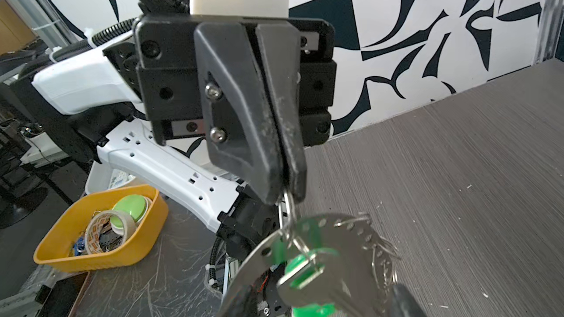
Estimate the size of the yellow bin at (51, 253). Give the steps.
Physical span ≈ 25.6 cm
Edge pixels: (42, 239), (165, 220)
Span in the image = sqrt((165 - 42)^2 + (239 - 220)^2) = 124 px
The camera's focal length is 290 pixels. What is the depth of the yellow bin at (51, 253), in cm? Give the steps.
Distance = focal length * physical span / span in the image = 290 * 25.6 / 124 = 59.9 cm
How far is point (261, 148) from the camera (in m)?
0.095
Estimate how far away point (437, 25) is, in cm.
69.5
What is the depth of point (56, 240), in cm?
63.1
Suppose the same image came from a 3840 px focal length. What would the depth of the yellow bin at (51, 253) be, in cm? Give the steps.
Distance = focal length * physical span / span in the image = 3840 * 25.6 / 124 = 792.8 cm
